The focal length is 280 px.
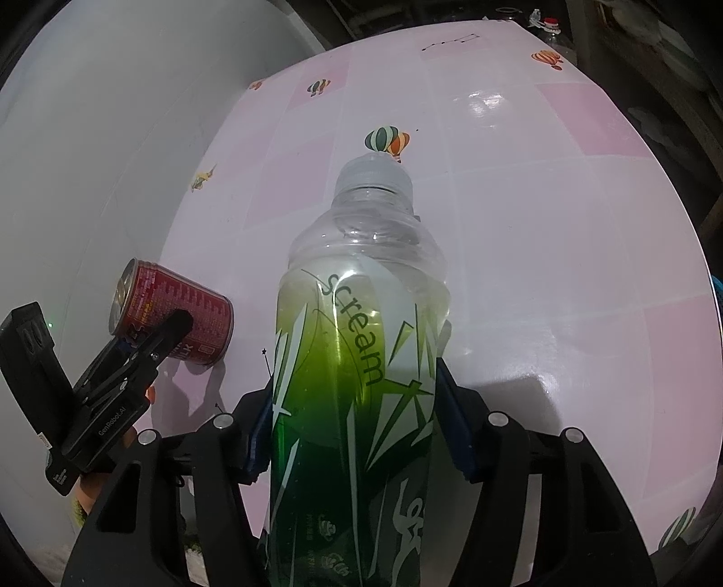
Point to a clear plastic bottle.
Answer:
(361,361)

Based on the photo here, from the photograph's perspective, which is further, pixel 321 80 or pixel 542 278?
pixel 321 80

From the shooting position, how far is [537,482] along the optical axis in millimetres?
83

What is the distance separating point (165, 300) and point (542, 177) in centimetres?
25.4

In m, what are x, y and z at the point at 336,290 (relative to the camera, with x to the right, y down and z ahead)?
(-0.007, -0.002, 0.083)

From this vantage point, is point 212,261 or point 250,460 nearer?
point 250,460

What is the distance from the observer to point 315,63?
35.8cm

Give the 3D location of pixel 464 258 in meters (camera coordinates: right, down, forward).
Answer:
(0.056, -0.021, 0.138)

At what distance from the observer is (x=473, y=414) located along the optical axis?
78mm

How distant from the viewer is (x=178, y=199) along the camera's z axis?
0.409m

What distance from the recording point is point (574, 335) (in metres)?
0.100

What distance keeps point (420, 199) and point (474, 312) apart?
0.080 m

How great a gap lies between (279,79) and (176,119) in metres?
0.220

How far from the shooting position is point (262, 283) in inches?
8.05

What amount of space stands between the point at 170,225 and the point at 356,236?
1.505 ft

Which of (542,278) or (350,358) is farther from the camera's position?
(542,278)

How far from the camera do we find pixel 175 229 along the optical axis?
34.6 centimetres

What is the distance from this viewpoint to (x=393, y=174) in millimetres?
117
